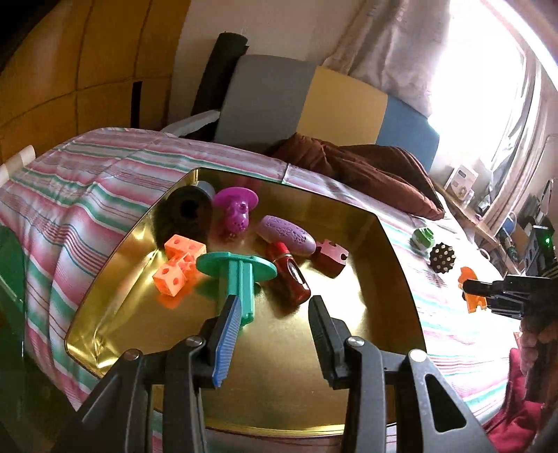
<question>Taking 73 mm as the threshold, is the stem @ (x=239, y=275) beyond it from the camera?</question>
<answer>yes</answer>
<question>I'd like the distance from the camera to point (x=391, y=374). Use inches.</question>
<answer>2.4 in</answer>
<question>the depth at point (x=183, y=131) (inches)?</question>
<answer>25.2 in</answer>
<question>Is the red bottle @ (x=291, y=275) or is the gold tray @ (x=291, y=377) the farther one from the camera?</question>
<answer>the red bottle</answer>
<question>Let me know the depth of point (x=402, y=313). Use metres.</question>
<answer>0.186 m</answer>
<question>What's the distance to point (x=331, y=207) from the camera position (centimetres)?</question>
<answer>29.7 cm</answer>
